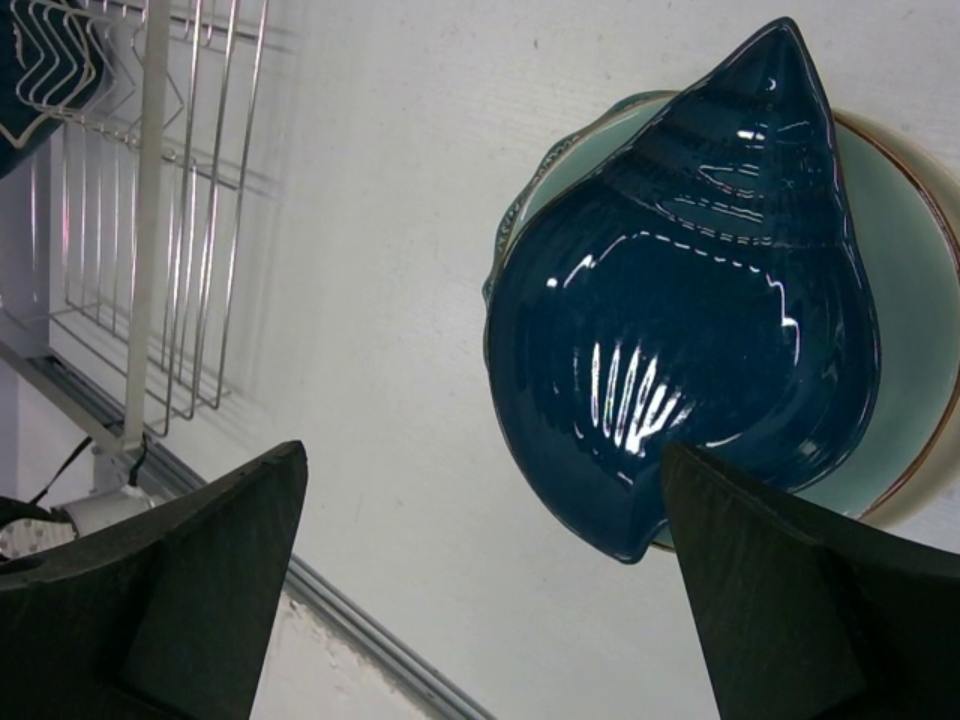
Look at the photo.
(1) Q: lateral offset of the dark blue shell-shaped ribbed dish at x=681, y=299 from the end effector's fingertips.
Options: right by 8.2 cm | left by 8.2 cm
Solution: right by 8.2 cm
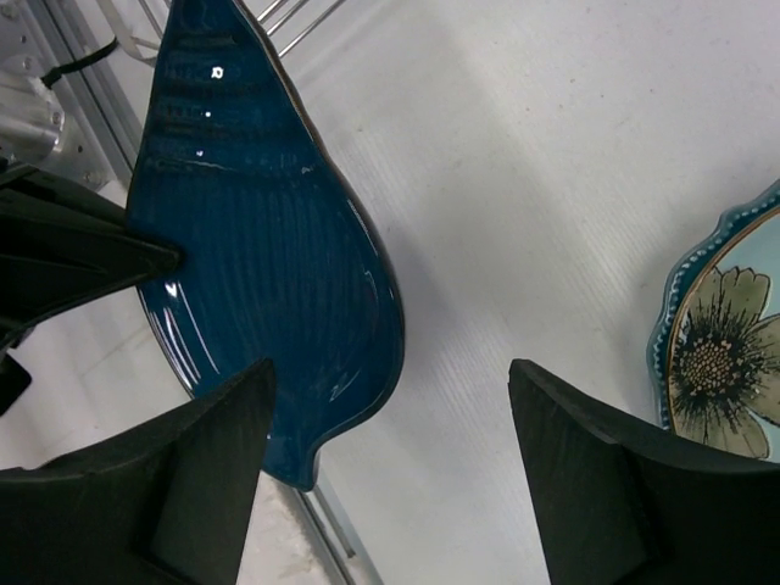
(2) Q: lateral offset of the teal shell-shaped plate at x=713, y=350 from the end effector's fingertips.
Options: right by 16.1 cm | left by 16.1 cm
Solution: right by 16.1 cm
